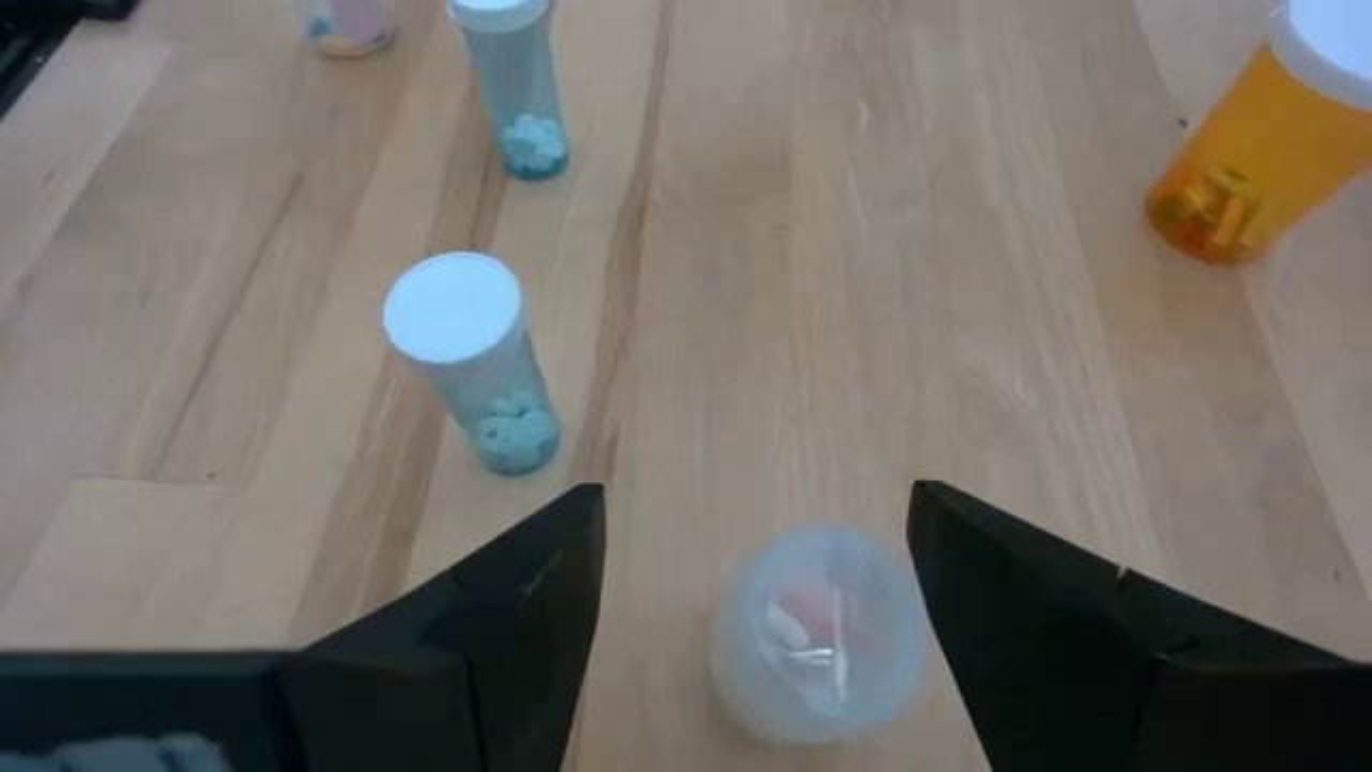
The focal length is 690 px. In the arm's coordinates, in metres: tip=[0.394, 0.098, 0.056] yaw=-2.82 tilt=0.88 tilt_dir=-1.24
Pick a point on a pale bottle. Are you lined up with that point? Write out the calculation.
Pale bottle: pixel (817, 631)
Spot straight below the gripper: (738, 603)
Error right in the image ≈ 0.019 m
Error up in the image ≈ -0.007 m
Image right, in the arm's axes = (cos(yaw), sin(yaw)) = (cos(-2.82), sin(-2.82)) = (-0.949, -0.316)
Image up, in the arm's axes = (-sin(yaw), cos(yaw)) = (0.316, -0.949)
Move = error right · image right + error up · image up = 0.019 · (-0.949, -0.316) + (-0.007) · (0.316, -0.949) = (-0.020, 0.001) m
Target = tip + move = (0.394, 0.098) + (-0.020, 0.001) = (0.374, 0.099) m
Distance to move = √((-0.020)² + 0.001²) = 0.02002 m
Lined up (within 0.02 m)? 0.02002 ≥ 0.02, so no
